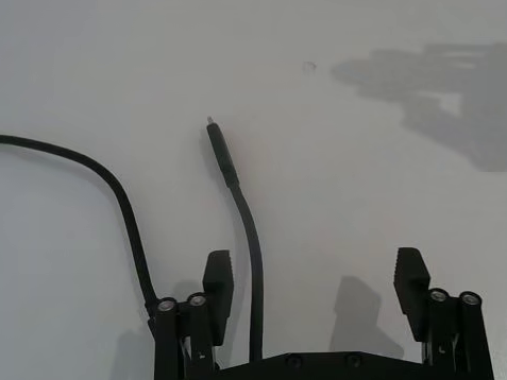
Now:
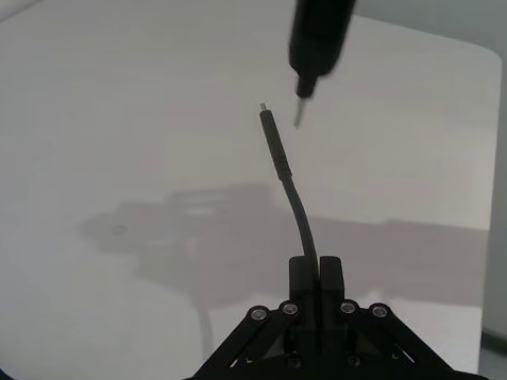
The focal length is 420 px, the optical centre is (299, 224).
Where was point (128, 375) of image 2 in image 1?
[318, 209]
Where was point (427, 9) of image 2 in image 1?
out of view
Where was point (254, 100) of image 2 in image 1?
out of view
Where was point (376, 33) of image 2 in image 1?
out of view
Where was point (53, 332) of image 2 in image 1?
[246, 156]
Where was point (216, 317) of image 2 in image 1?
[412, 170]
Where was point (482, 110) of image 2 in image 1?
out of view
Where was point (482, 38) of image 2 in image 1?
out of view
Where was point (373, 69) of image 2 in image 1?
out of view
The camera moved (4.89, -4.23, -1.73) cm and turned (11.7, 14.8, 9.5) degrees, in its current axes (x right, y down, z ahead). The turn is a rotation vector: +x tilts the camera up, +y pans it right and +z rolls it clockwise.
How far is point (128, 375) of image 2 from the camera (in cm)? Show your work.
In image 1: (318, 209)
Lens distortion: small
Without the rotation = (318, 209) rotated by (-11.7, -14.8, -9.5) degrees = (212, 302)
Parallax in x = 212 - 128 = 84 px
Pixels from centre = 212 - 299 = -87 px
Depth = (focal length · move right - pixels from centre · move ahead) / parallax = (420 · 4.89 - (-87) · (-1.73)) / 84 = (2053.8 - 150.51) / 84 = 1903.29 / 84 = 22.7 cm
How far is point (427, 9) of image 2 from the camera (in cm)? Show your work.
In image 1: out of view, so can't triangulate
Depth by eye ≈ 56.4 cm
